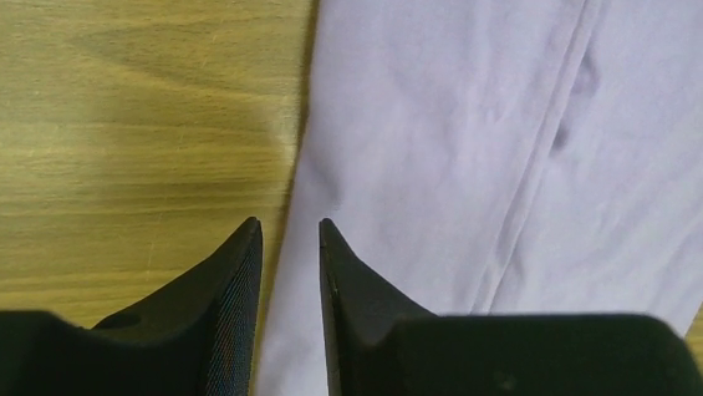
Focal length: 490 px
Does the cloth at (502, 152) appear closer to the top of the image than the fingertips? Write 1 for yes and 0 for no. 1.
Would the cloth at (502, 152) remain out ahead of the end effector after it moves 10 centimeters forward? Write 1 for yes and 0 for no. 0
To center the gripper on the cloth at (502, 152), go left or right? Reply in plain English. The cloth at (502, 152) lies to the gripper's right.
